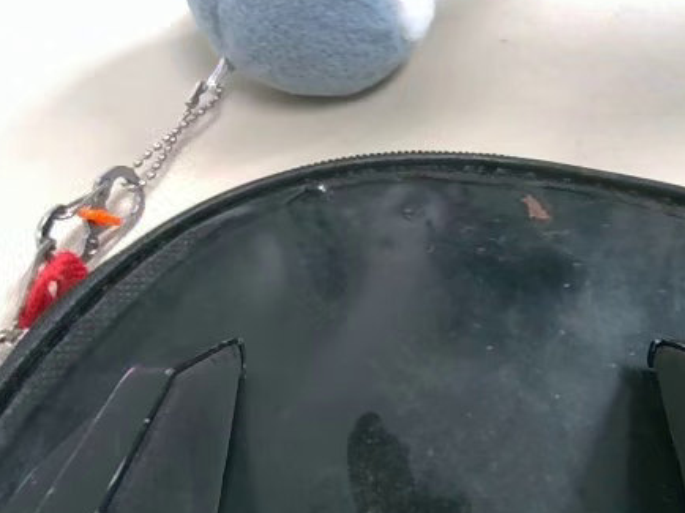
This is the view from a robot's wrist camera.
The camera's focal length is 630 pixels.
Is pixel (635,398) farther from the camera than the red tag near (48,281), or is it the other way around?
The red tag near (48,281)
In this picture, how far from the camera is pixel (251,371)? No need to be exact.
Around 109 millimeters
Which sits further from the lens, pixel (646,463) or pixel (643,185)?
Pixel (643,185)
